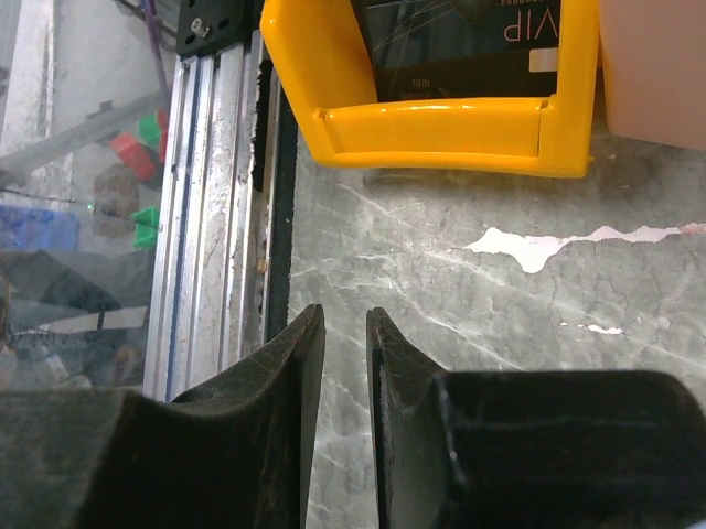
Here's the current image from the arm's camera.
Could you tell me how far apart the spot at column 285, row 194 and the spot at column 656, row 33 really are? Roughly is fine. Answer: 8in
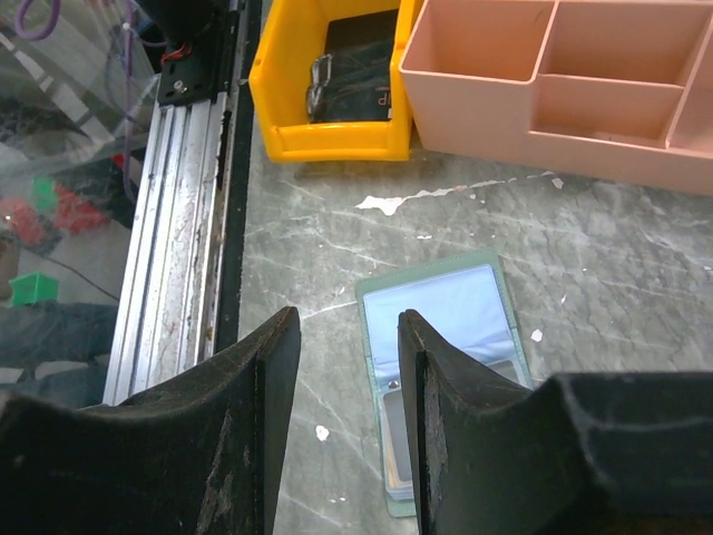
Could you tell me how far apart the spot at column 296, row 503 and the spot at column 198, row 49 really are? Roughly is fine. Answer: 18in
